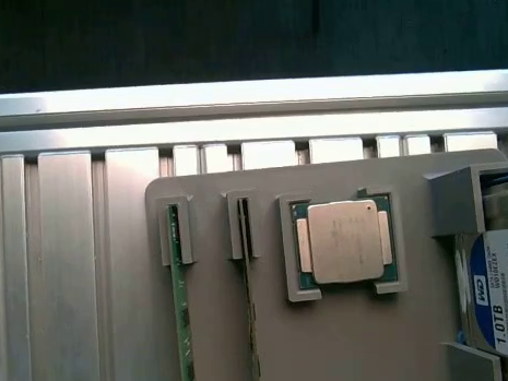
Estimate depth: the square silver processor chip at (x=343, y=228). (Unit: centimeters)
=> About 22.8cm.
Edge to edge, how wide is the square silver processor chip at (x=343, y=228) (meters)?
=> About 0.037m.
